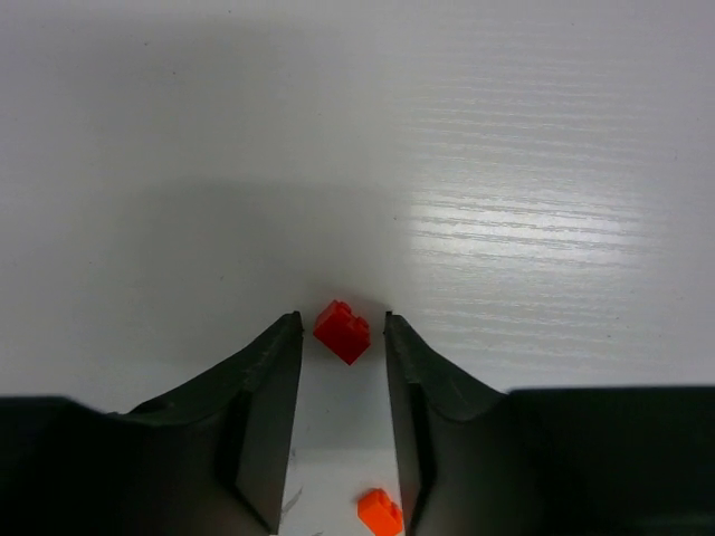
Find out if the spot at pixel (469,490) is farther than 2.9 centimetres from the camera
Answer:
Yep.
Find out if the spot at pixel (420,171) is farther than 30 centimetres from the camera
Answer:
Nope.
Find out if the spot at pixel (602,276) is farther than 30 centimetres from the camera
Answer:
Nope.
